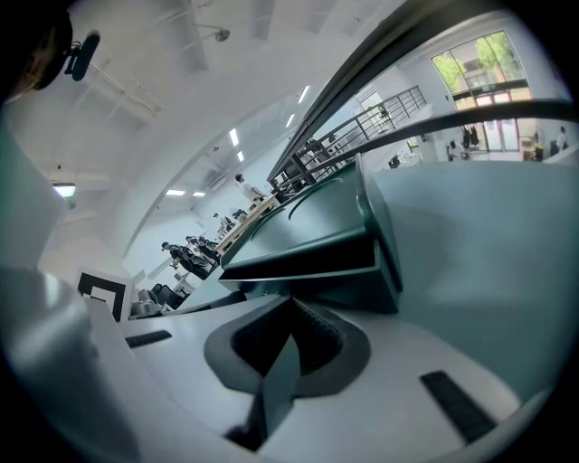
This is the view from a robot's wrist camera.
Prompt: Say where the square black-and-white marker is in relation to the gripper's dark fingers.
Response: The square black-and-white marker is to the left of the gripper's dark fingers.

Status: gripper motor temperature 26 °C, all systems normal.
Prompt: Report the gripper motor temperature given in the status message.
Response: The gripper motor temperature is 26 °C.

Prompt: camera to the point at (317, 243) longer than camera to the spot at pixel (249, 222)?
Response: No

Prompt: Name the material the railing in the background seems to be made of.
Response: Dark painted metal

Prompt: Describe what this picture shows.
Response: A fisheye view from a gripper shows a dark green, open-fronted object ahead on a pale surface, with people, railings and large windows in a bright, white-walled room behind it.

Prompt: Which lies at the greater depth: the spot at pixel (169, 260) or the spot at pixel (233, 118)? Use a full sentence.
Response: Of the pair the spot at pixel (169, 260) and the spot at pixel (233, 118), the one farther out is the spot at pixel (169, 260).

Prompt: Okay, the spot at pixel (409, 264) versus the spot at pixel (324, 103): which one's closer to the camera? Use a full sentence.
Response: Of the spot at pixel (409, 264) and the spot at pixel (324, 103), the lower depth value goes to the spot at pixel (409, 264).

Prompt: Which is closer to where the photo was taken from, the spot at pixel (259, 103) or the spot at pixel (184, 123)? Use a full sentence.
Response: From the camera's viewpoint, the closer of the spot at pixel (259, 103) and the spot at pixel (184, 123) is the spot at pixel (184, 123).

